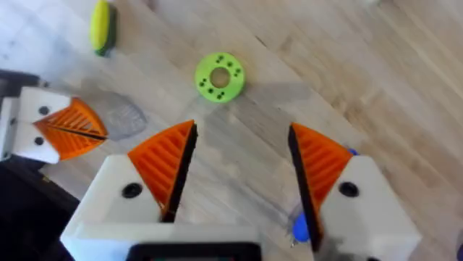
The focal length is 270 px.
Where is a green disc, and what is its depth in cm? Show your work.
Pixel: (219, 60)
Edges: (202, 59), (238, 95)
Span in the image = √((238 − 202)² + (95 − 59)²) = 51 px
True span ≈ 8.9 cm
Distance = focal length × true span / span in the image = 270 × 8.9 / 51 = 47.1 cm
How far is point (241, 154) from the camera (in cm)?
51.4
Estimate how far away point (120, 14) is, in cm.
46.7
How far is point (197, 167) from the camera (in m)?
0.51
